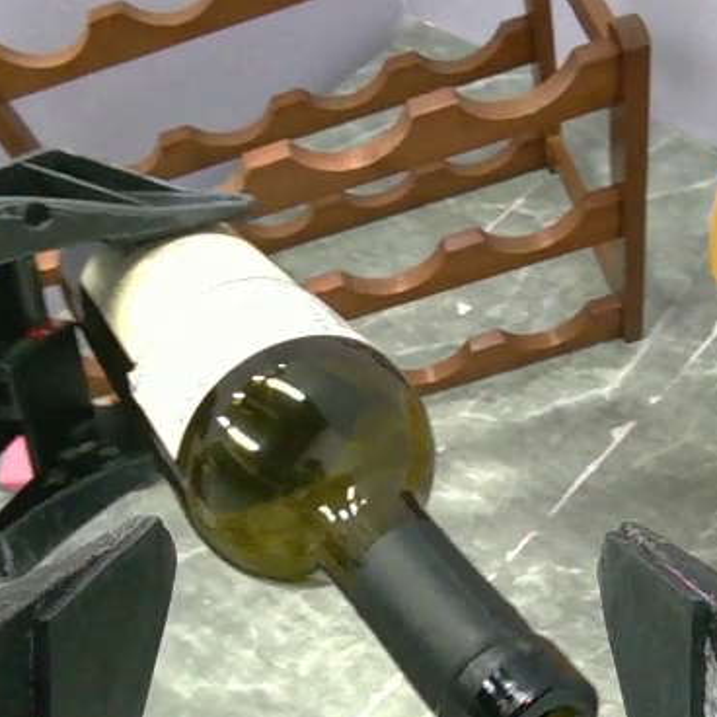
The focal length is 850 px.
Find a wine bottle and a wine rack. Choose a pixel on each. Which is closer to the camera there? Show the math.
Wine bottle: at (285, 414), depth ≈ 22.1 cm
Wine rack: at (452, 123), depth ≈ 46.9 cm
Comparison: 22.1 < 46.9
Answer: wine bottle
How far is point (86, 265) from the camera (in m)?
0.302
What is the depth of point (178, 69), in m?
0.811
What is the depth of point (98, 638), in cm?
11.5
